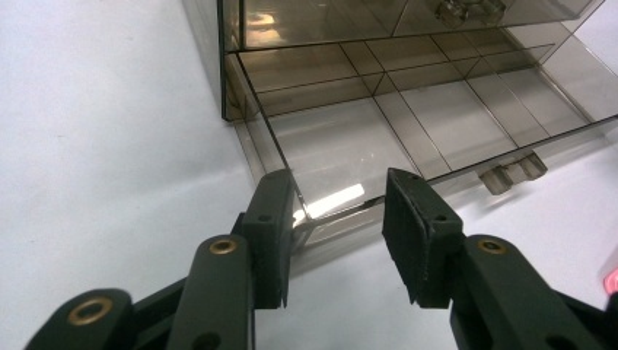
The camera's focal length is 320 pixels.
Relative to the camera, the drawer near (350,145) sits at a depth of 16.1 cm.
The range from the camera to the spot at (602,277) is 15.0 cm.
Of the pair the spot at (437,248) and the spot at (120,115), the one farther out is the spot at (120,115).
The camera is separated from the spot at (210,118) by 15.2 cm.
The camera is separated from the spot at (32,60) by 14.9 cm.
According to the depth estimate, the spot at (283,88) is 16.7 cm from the camera.
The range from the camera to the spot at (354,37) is 14.1 cm.
